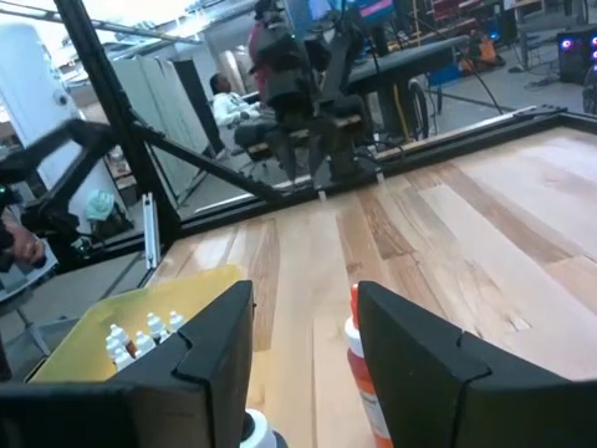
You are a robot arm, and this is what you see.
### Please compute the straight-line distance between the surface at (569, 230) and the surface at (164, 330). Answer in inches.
About 16.9in.

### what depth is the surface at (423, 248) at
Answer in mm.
About 480mm from the camera.

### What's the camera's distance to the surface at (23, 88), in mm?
Roughly 2929mm from the viewpoint.

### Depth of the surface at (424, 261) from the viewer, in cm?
Around 45.2cm.

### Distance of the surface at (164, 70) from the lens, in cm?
It's 362.3cm away.

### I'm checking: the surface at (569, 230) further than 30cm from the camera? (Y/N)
Y.

